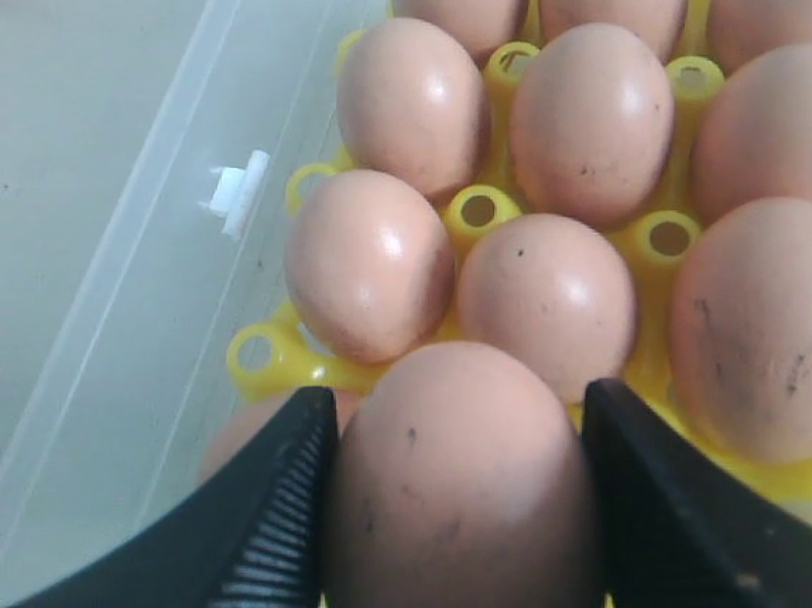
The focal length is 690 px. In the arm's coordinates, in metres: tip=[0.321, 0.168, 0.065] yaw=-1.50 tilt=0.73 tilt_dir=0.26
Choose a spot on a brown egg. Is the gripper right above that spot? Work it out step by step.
Brown egg: at (462, 501)
Where the gripper would land: (458, 437)
Offset right in the picture ≈ 0.004 m
Offset up in the picture ≈ -0.009 m
Picture right, in the arm's axes = (cos(yaw), sin(yaw)) = (cos(-1.50), sin(-1.50)) = (0.071, -0.997)
Picture up, in the arm's axes = (-sin(yaw), cos(yaw)) = (0.997, 0.071)
Move = offset right · picture right + offset up · picture up = 0.004 · (0.071, -0.997) + (-0.009) · (0.997, 0.071) = (-0.009, -0.005) m
Target = tip + move = (0.321, 0.168) + (-0.009, -0.005) = (0.312, 0.163) m
Length of the move = √((-0.009)² + (-0.005)²) = 0.010 m
Lined up (within 0.02 m)? 0.010 < 0.02, so yes
